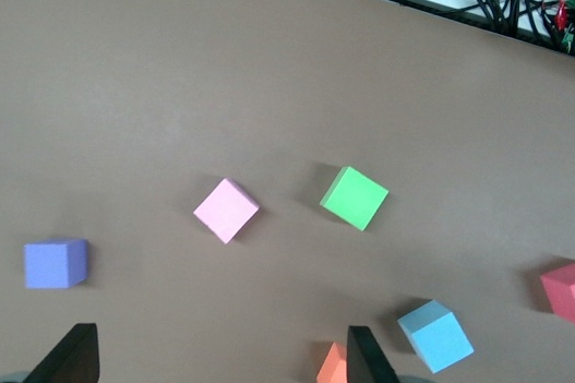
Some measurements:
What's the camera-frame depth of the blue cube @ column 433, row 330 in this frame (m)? Approximately 0.544m.
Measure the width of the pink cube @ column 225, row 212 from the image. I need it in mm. Around 59mm across.
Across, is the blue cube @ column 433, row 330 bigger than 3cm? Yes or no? yes
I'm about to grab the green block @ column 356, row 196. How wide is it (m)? Somewhere near 0.067m.
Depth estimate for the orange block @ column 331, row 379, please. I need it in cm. About 55.5cm.
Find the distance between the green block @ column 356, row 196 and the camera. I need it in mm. 547mm, roughly.
